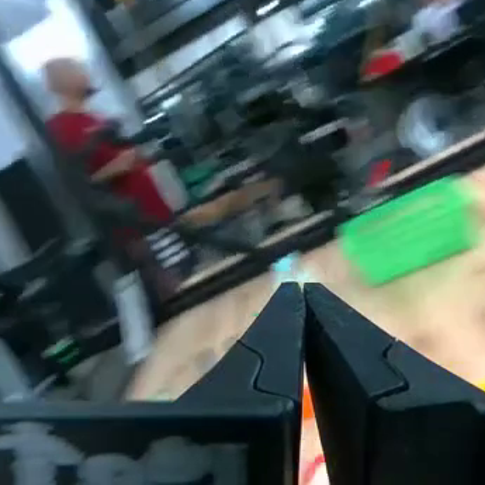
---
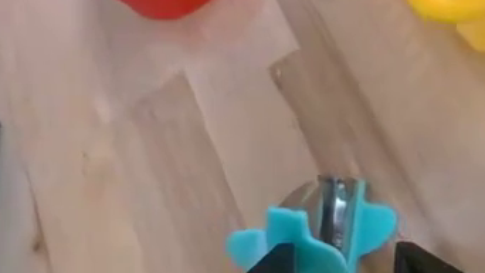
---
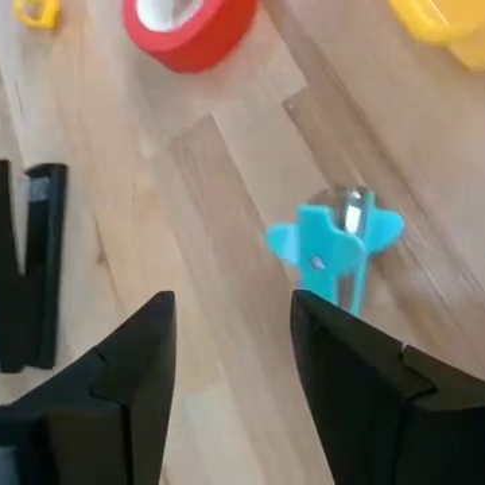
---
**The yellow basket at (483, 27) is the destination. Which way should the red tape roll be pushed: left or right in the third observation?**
Right

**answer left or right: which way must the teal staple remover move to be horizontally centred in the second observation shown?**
Left

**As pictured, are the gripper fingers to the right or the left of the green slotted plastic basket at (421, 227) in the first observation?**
Left

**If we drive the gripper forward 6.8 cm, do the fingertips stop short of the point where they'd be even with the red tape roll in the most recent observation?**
Yes

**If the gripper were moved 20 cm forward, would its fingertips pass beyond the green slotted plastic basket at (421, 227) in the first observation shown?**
No

